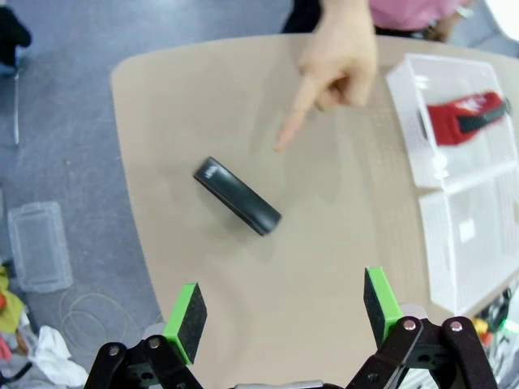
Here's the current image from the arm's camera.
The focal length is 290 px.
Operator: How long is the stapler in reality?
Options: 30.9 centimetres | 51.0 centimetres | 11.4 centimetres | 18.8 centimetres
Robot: 11.4 centimetres
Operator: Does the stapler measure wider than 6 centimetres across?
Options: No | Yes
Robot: No
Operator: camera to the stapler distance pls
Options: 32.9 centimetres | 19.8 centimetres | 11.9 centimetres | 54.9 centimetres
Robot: 32.9 centimetres
